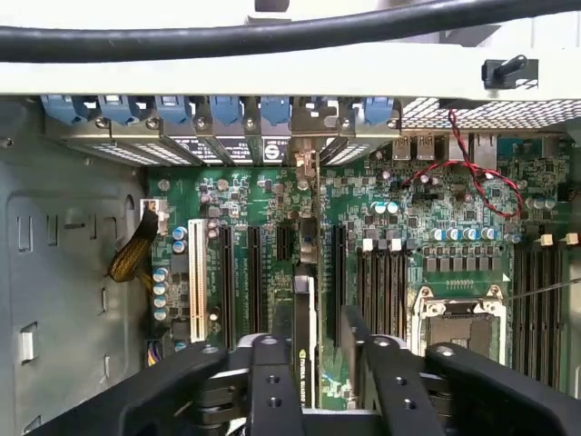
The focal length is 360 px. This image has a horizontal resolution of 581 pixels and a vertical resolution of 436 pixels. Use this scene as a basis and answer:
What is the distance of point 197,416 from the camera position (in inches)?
3.62

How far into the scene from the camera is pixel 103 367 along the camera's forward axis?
0.656 feet

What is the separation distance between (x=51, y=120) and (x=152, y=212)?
0.082m

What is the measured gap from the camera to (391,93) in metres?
0.112

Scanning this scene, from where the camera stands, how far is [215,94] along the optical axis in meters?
0.109

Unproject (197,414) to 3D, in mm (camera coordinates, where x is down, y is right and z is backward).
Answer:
(50, -24, -92)

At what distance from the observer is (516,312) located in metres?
0.276

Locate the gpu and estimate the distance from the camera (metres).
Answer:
(308, 364), 0.197 metres

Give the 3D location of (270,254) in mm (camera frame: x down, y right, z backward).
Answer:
(24, -14, -264)

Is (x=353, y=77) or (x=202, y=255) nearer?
(x=353, y=77)

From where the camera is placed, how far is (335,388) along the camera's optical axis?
27.1 cm

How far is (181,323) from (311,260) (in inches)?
4.64

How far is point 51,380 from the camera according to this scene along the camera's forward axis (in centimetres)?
15.2

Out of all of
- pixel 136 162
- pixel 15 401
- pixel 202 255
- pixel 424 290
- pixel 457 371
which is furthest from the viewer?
pixel 424 290

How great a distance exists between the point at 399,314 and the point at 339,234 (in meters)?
0.078

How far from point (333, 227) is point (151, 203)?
0.127 metres

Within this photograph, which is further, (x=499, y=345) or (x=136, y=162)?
(x=499, y=345)

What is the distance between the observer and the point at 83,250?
0.594ft
